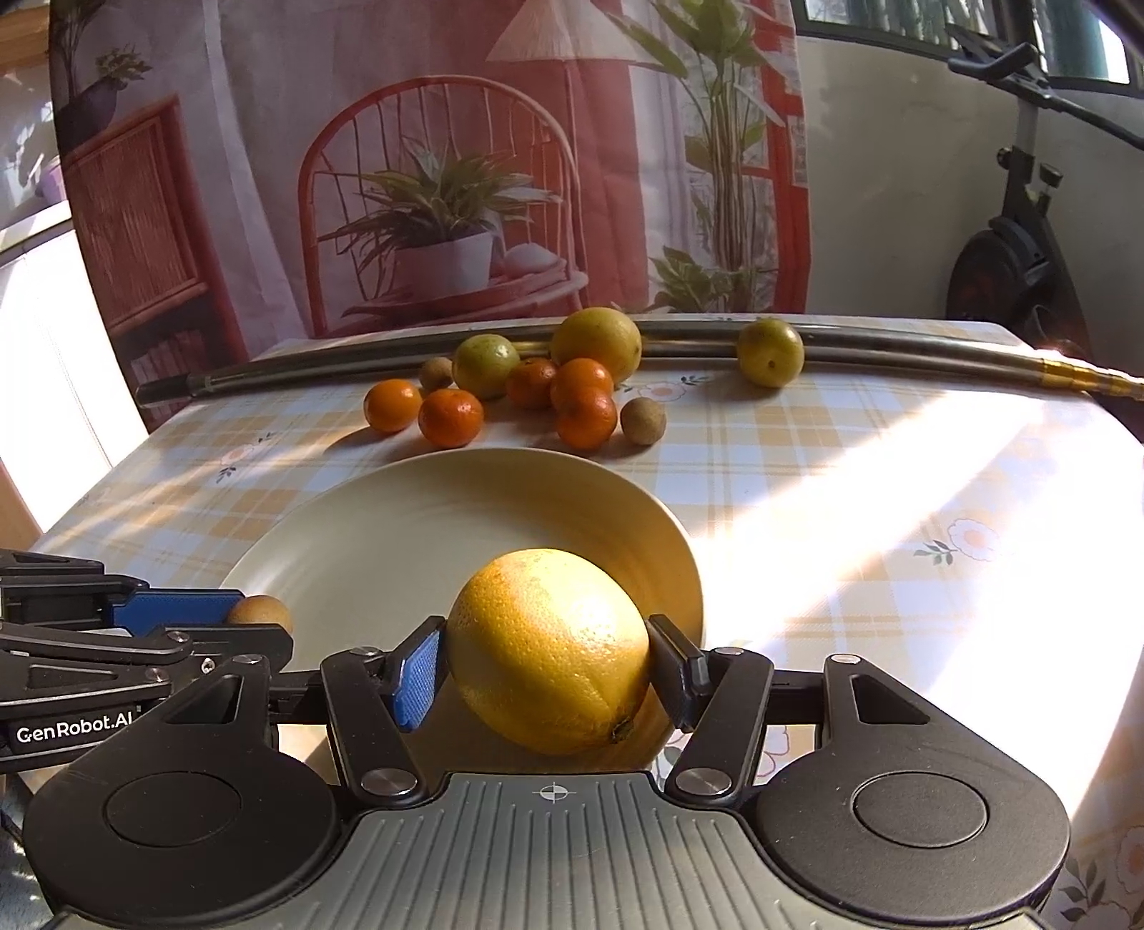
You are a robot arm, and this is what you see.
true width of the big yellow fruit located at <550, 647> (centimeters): 5
